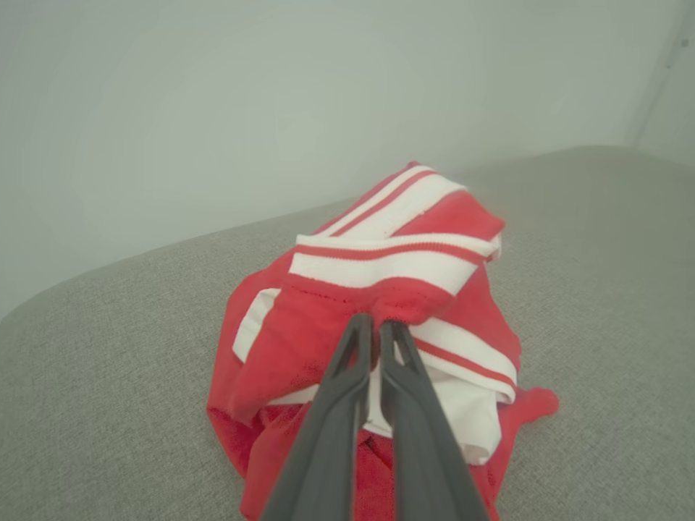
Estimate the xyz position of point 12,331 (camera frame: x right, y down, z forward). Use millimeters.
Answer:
(-246, 52, 266)

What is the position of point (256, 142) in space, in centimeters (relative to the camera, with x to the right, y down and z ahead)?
(-11.7, -15.2, 48.2)

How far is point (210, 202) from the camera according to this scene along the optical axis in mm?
490

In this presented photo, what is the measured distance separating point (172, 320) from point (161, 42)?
32.3cm

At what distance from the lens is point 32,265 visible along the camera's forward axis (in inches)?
17.59

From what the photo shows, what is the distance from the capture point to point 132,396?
0.192 meters

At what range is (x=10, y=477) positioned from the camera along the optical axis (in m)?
0.172

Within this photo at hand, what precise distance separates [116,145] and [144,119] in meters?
0.044

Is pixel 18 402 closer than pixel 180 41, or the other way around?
pixel 18 402

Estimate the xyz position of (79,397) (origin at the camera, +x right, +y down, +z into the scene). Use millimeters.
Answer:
(-148, 76, 197)

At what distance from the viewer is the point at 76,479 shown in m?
0.162

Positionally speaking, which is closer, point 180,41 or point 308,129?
point 180,41

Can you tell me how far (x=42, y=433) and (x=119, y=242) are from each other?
0.343 m

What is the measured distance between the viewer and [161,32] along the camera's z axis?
1.290ft

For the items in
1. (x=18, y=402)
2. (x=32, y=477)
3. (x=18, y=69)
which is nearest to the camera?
(x=32, y=477)

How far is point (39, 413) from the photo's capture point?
19.7 cm

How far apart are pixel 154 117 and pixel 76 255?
7.93 inches

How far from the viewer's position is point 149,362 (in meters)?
0.209

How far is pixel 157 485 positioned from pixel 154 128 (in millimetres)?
401

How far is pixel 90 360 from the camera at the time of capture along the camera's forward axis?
0.711 feet

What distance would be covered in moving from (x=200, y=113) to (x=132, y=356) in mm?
329

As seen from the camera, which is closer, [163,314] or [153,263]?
[163,314]

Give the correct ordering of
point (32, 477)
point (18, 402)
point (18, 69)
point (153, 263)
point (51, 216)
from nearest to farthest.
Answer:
point (32, 477) → point (18, 402) → point (153, 263) → point (18, 69) → point (51, 216)
